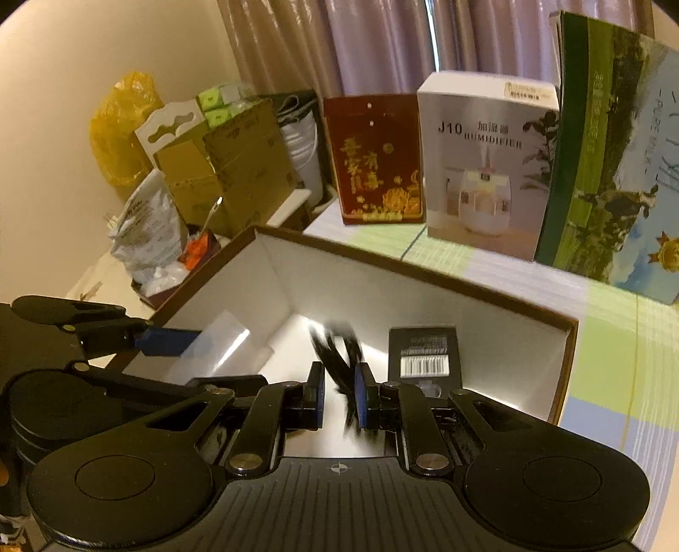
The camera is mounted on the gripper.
Question: Of the point at column 146, row 278 and the point at column 305, row 277, is the latter farther from the camera?
Answer: No

Question: If you measured from the camera, how much farther would the point at column 336, row 90 be than the point at column 481, row 122 in centimetres? Tell me briefly.
Answer: Around 92.4 centimetres deeper.

Question: Let me know the depth of the point at column 251, row 262. Answer in centimetres. Answer in a sentence.
Answer: That's 26.3 centimetres.

Question: Tell me the distance from the camera to the point at column 209, row 324. Answer in centimetres. Answer in a sentence.
Answer: I'd estimate 24.4 centimetres.

Question: How far away does the point at column 227, row 52 sit from the point where this was shot in centimetres? Tell me briefly.
Answer: Estimated at 124.8 centimetres.

Question: Give me the direct distance from the point at column 146, row 278 to the point at column 305, row 277. Answer in centimetres. Tell me briefly.
Answer: approx 80.4 centimetres

